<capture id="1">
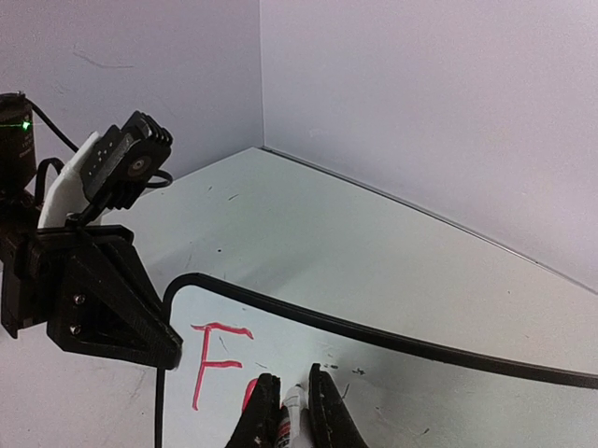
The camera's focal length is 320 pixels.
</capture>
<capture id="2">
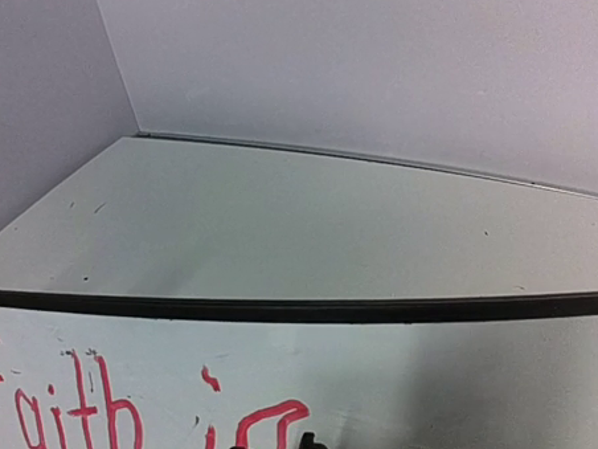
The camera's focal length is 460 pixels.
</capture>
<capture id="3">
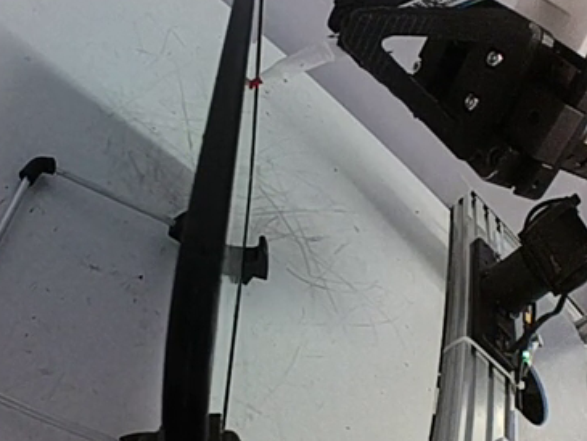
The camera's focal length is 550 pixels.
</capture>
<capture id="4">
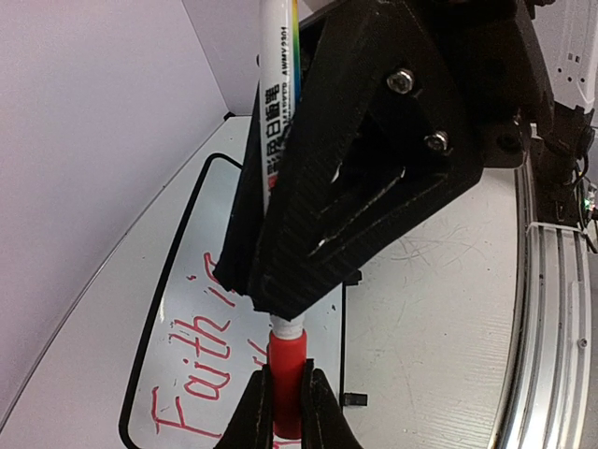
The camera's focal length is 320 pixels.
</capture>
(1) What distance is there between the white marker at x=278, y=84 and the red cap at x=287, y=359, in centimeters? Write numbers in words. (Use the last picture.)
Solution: seven centimetres
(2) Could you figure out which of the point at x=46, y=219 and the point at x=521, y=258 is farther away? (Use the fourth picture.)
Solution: the point at x=46, y=219
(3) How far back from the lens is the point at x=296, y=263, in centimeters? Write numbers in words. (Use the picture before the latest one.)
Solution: forty-four centimetres
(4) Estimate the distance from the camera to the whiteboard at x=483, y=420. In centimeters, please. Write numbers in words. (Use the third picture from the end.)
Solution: eleven centimetres
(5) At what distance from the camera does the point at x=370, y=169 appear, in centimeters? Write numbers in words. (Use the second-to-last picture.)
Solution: sixty-five centimetres
